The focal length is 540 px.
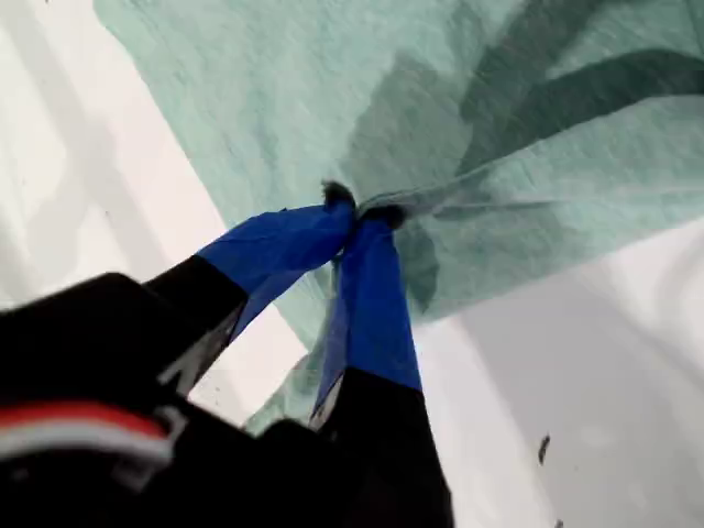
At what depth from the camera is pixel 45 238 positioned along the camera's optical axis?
39.0 centimetres

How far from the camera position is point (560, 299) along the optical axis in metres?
0.191

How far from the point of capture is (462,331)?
21.8cm

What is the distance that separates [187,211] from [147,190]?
3.3 cm

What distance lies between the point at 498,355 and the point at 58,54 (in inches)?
11.53

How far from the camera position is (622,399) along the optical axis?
7.49 inches

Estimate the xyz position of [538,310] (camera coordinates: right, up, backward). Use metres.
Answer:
(0.069, -0.017, -0.197)

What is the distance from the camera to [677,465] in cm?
18.6

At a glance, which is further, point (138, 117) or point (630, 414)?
point (138, 117)

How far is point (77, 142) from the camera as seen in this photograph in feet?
1.091

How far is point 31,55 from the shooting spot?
33.1 centimetres

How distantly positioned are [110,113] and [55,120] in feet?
0.194

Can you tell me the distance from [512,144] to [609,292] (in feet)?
0.194

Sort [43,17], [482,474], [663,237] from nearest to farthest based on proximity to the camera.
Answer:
[663,237], [482,474], [43,17]

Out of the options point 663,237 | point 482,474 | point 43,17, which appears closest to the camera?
point 663,237

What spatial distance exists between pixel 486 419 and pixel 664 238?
100 millimetres

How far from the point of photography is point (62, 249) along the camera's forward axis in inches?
15.02

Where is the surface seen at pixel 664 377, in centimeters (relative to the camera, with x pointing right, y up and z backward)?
(10.4, -3.8, -18.0)

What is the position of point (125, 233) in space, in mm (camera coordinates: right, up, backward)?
(-137, 19, -333)

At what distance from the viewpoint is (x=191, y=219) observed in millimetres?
294

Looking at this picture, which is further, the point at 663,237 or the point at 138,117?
the point at 138,117

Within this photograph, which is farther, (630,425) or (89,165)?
(89,165)

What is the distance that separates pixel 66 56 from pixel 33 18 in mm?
35
